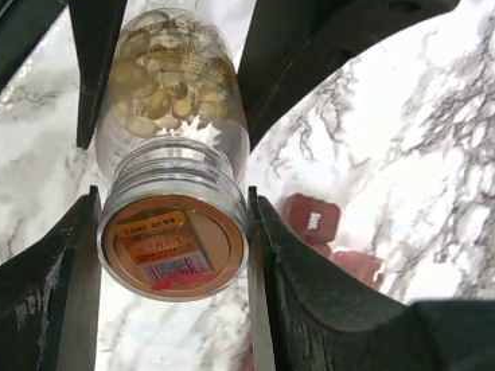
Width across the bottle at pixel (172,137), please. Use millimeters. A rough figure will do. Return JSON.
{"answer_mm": 50}
